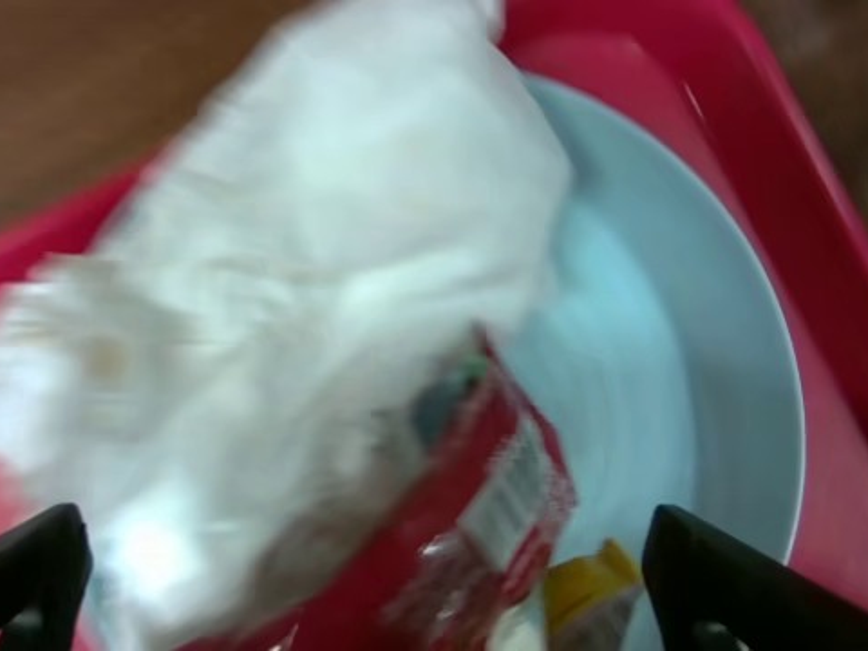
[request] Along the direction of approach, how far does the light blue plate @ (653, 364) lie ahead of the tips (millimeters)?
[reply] 69
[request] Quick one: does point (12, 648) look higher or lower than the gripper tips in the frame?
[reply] lower
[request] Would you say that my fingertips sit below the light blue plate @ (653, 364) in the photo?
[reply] yes
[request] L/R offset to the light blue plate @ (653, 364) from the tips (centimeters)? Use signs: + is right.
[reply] 7.8
